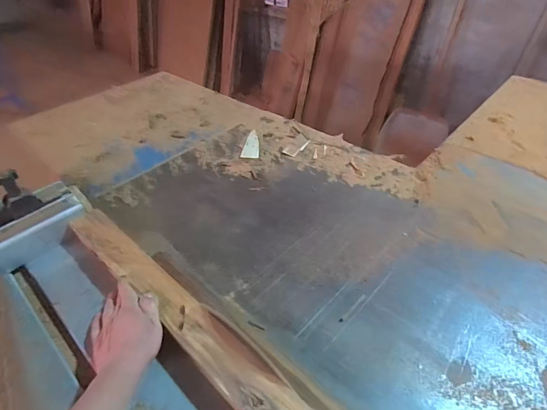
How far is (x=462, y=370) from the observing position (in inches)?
17.46

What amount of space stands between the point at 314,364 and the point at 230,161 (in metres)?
0.502

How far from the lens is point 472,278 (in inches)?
21.57

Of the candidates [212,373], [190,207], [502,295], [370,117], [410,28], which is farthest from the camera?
[370,117]

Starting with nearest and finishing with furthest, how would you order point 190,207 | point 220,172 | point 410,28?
1. point 190,207
2. point 220,172
3. point 410,28

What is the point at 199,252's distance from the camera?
2.011 feet

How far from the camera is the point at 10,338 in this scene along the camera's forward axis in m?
0.478

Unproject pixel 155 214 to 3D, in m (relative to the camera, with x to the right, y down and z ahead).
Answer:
(-0.233, 0.018, 0.684)

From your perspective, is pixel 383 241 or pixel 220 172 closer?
pixel 383 241

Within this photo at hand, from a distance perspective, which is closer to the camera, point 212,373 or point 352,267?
point 212,373

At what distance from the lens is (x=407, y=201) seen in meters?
0.687

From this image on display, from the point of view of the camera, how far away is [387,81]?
6.282ft

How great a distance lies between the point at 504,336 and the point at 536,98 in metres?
0.832

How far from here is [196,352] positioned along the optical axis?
440 mm

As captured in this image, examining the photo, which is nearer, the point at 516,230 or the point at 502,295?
the point at 502,295

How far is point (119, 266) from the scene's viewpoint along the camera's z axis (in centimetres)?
54.3

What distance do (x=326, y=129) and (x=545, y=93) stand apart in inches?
49.72

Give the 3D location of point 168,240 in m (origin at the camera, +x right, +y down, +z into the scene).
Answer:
(-0.190, 0.063, 0.629)

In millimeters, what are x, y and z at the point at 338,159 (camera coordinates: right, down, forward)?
(150, -104, 802)

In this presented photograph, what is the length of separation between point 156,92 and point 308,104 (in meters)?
1.292

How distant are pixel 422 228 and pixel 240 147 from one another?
18.08 inches

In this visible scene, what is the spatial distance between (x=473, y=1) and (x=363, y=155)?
141.0 centimetres

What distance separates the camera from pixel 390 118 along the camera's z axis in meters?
2.089
